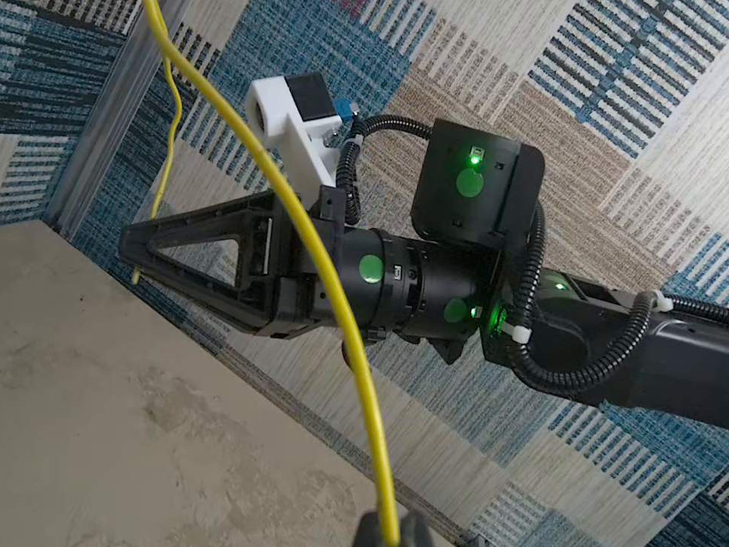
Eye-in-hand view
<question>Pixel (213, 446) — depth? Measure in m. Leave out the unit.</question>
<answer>0.564</answer>
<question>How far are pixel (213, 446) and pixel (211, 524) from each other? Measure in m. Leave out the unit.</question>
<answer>0.089</answer>
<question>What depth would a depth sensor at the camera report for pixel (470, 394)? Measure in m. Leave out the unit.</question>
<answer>0.685</answer>
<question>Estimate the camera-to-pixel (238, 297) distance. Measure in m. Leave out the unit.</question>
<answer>0.260</answer>
